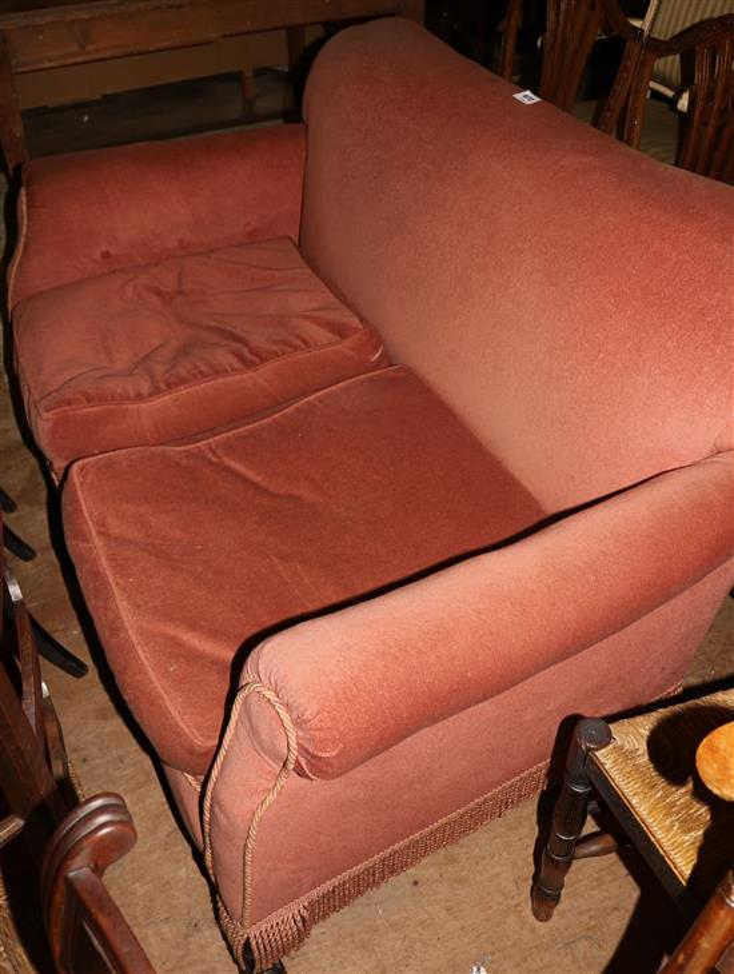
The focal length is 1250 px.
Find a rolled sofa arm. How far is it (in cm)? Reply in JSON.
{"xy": [155, 203], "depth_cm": 232.1}
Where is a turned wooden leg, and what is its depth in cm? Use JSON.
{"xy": [567, 817], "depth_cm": 167.8}
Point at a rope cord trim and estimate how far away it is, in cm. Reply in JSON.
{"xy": [262, 803], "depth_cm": 152.4}
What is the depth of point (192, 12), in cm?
290.6
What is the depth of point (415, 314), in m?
2.131
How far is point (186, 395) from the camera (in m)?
2.079
